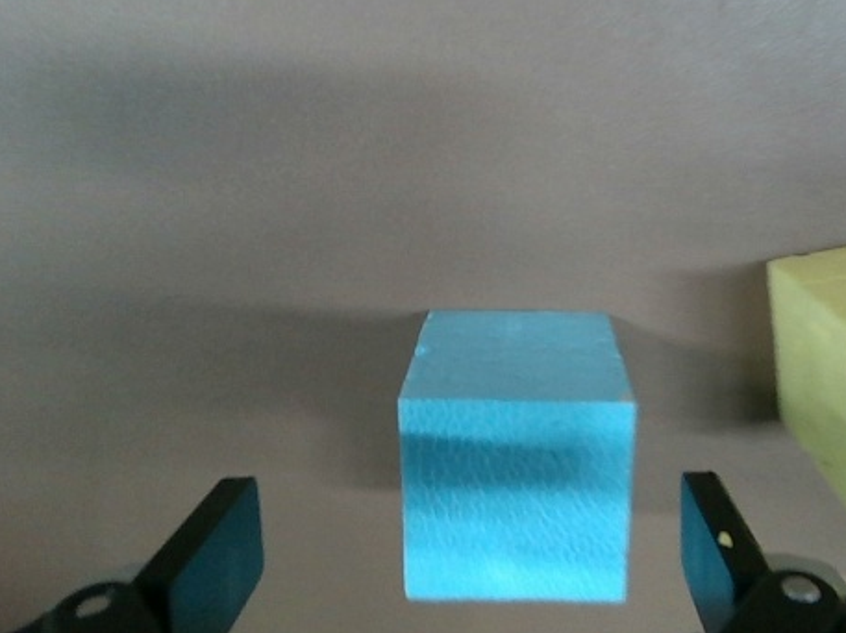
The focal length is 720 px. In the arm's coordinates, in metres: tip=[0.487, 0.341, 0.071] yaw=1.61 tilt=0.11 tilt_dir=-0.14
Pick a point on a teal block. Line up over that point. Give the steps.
Teal block: at (517, 400)
Spot straight below the gripper: (476, 449)
Error right in the picture: about 0.011 m
Error up in the picture: about 0.013 m
Picture right, in the arm's axes = (cos(yaw), sin(yaw)) = (cos(1.61), sin(1.61)) = (-0.039, 0.999)
Picture up, in the arm's axes = (-sin(yaw), cos(yaw)) = (-0.999, -0.039)
Move = error right * picture right + error up * picture up = 0.011 * (-0.039, 0.999) + 0.013 * (-0.999, -0.039) = (-0.013, 0.010) m
Goal = tip + move = (0.487, 0.341) + (-0.013, 0.010) = (0.474, 0.351) m
Distance to move = sqrt((-0.013)^2 + 0.010^2) = 0.016 m
Lined up to begin with (within 0.02 m)? 0.016 < 0.02, so yes
